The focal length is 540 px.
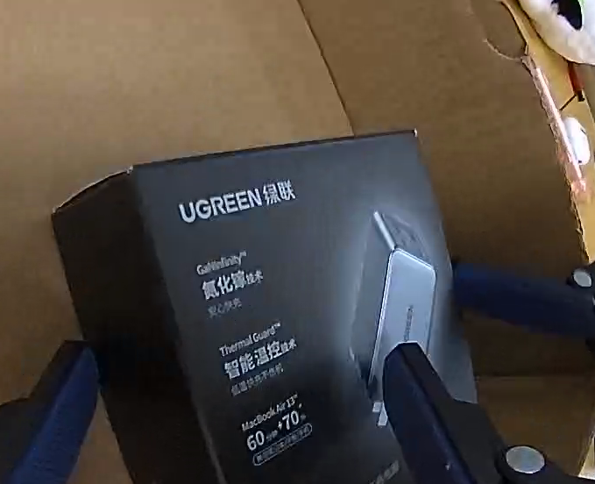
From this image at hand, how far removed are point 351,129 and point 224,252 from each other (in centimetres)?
12.6

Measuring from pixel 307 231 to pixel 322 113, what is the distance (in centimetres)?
9.9

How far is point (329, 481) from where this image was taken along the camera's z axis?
0.373 ft

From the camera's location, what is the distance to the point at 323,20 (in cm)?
20.3

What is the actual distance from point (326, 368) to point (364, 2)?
0.14 metres

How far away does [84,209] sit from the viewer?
10.9 cm

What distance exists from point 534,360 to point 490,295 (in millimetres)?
55

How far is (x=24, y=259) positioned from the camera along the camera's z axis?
0.12 metres

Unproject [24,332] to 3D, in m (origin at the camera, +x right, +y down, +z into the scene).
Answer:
(-0.064, 0.022, 0.115)

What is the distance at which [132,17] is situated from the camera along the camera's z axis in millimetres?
152

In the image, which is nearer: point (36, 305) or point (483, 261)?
point (36, 305)

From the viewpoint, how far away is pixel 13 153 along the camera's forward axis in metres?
0.12

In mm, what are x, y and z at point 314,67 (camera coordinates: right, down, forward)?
(7, -70, 209)

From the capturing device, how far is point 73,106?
0.438ft

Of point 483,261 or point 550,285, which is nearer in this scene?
point 550,285

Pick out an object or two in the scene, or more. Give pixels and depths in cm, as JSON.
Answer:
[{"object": "black charger box", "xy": [293, 359], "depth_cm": 11.1}]

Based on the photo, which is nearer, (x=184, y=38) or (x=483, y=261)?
(x=184, y=38)

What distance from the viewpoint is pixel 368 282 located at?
13.2cm
